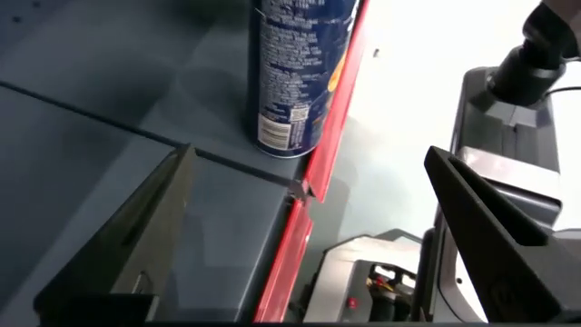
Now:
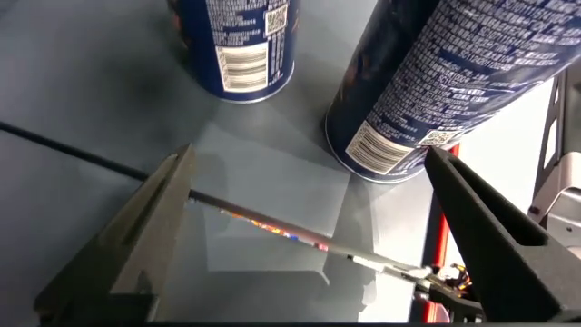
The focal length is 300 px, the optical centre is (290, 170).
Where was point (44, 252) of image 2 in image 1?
[45, 162]
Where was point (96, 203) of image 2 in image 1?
[82, 137]
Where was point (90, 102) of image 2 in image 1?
[84, 80]
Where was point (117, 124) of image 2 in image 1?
[100, 93]
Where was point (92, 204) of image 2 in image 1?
[79, 137]
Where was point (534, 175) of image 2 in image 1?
hidden
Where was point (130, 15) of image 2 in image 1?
[116, 31]
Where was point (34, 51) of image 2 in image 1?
[49, 49]
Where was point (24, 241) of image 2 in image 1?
[33, 155]
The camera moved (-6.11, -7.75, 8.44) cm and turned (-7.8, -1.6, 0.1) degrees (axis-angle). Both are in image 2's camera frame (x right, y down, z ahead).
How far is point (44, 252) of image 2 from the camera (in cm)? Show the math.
Match in image 1: (45, 162)
Lens distortion: small
With the camera's turn undone = (45, 162) rotated by (7.8, 1.6, -0.1) degrees = (56, 122)
Parallax in y = 122 - 252 = -130 px
Pixels from centre = 122 - 170 = -48 px
Depth = (focal length × move down - pixels from centre × move ahead) / parallax = (300 × (-7.75) - (-48) × 8.44) / (-130) = (-2325 - (-405.12)) / (-130) = -1919.88 / (-130) = 14.8 cm
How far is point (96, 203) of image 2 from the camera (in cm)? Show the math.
Match in image 1: (82, 137)
Lens distortion: small
With the camera's turn undone = (82, 137) rotated by (7.8, 1.6, -0.1) degrees = (89, 96)
Parallax in y = 96 - 203 = -107 px
Pixels from centre = 96 - 170 = -74 px
Depth = (focal length × move down - pixels from centre × move ahead) / parallax = (300 × (-7.75) - (-74) × 8.44) / (-107) = (-2325 - (-624.56)) / (-107) = -1700.44 / (-107) = 15.9 cm
